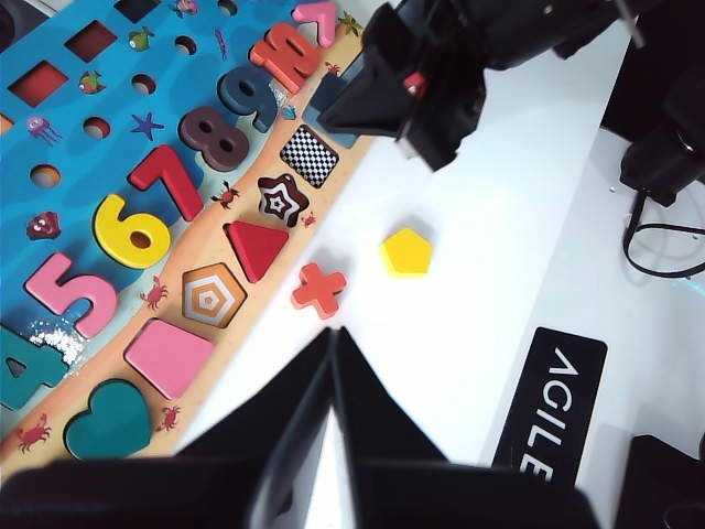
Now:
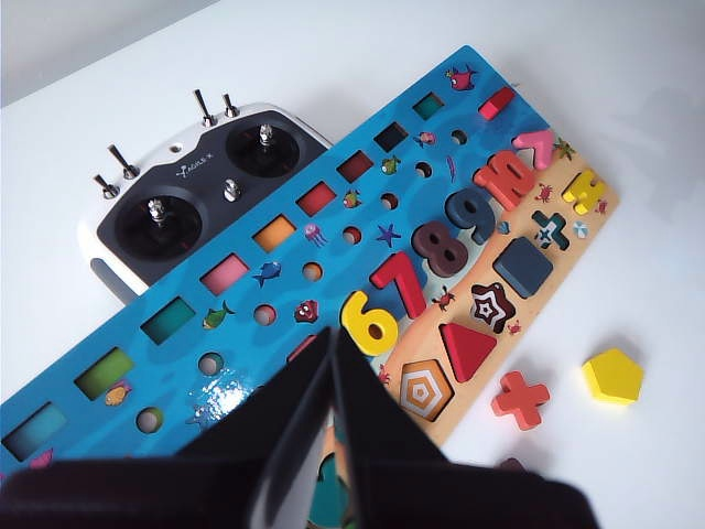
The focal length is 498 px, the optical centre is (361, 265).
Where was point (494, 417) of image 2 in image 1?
[293, 311]
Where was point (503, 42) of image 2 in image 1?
out of view
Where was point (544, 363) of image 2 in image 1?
[341, 251]
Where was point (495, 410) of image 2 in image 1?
[293, 305]
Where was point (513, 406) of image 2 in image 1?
[311, 297]
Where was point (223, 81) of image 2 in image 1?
out of view
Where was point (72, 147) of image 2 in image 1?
out of view
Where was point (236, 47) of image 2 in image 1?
out of view
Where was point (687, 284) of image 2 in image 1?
[470, 161]
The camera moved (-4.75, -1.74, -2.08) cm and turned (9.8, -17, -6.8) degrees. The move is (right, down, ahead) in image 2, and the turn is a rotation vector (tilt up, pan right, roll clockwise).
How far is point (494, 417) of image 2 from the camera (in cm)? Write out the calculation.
Match in image 1: (293, 311)
Lens distortion: small
Without the rotation = (293, 311) rotated by (-9.8, 17, 6.8) degrees = (432, 400)
Parallax in x = 432 - 494 = -62 px
Pixels from centre = 432 - 361 = 71 px
Depth = (focal length * move right - pixels from centre * move ahead) / parallax = (498 * (-4.75) - 71 * (-2.08)) / (-62) = (-2365.5 - (-147.68)) / (-62) = -2217.82 / (-62) = 35.8 cm
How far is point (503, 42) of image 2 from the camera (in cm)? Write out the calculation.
Match in image 1: out of view, so can't triangulate
Depth by eye ~ 53.0 cm
